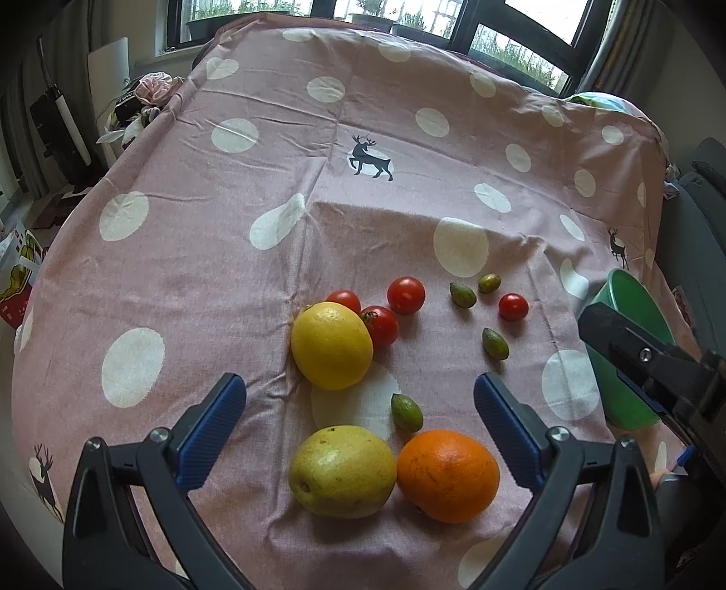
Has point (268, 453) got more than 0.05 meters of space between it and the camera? yes
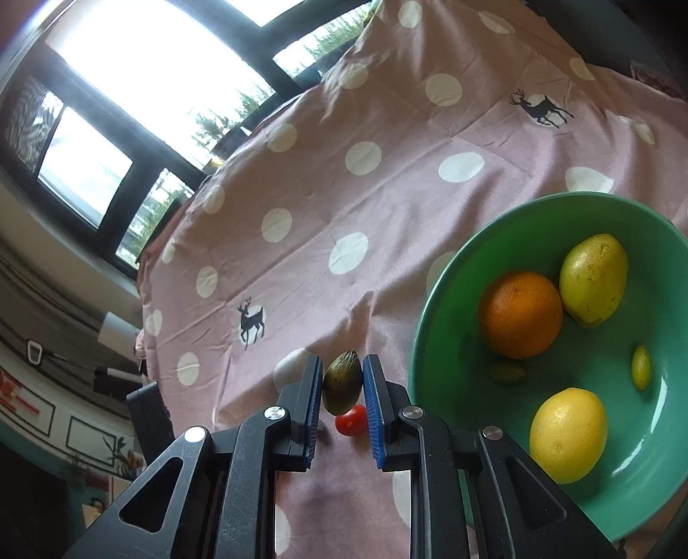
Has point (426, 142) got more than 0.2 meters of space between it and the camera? yes
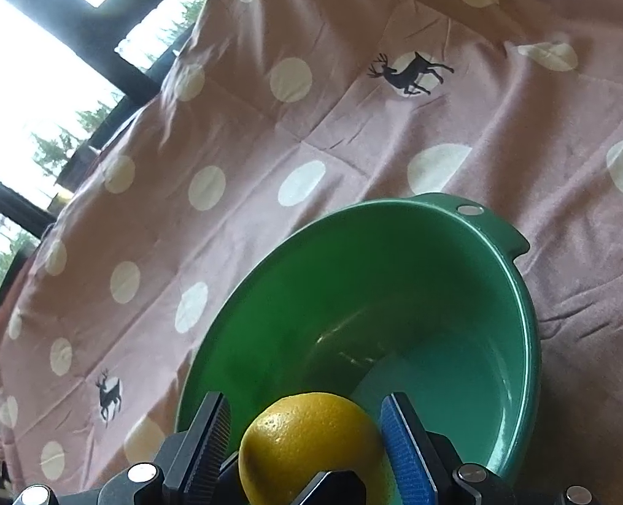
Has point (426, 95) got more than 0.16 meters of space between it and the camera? yes
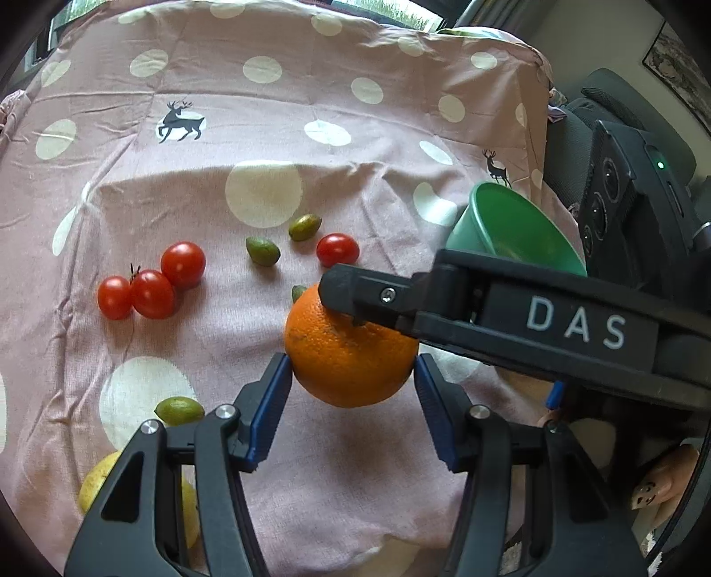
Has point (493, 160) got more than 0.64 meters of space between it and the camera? no
